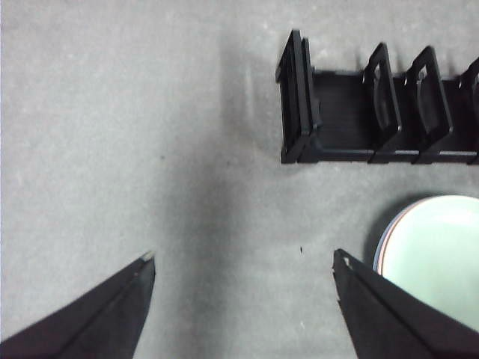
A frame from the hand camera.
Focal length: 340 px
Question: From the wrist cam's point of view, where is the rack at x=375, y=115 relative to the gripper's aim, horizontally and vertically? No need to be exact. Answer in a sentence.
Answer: In the plane perpendicular to the gripper's axis, the tool must move to align with the rack at x=375, y=115 by 0.15 m to the right and 0.00 m up.

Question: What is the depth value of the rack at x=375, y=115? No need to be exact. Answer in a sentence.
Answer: Along the camera's viewing axis, the rack at x=375, y=115 is 0.40 m out.

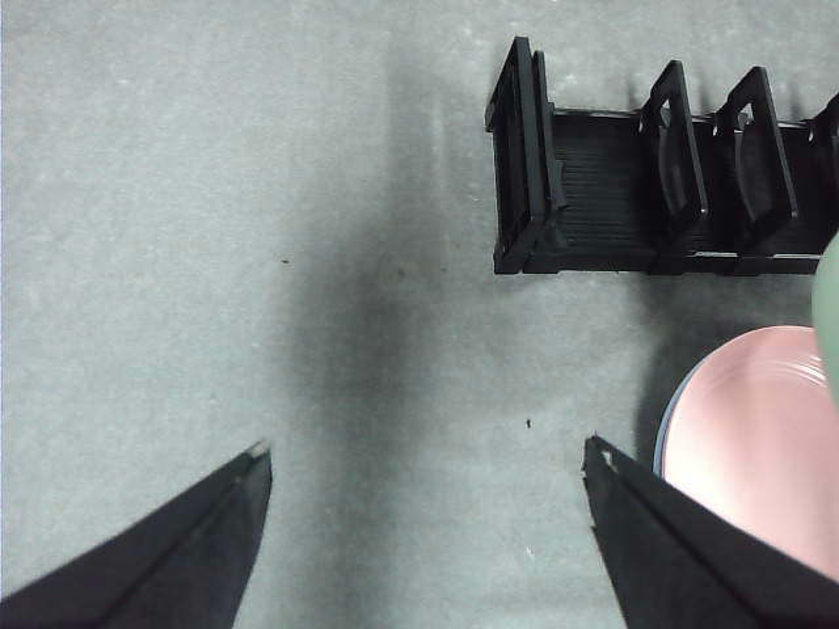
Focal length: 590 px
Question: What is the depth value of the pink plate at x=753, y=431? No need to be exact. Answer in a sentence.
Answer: Along the camera's viewing axis, the pink plate is 0.38 m out.

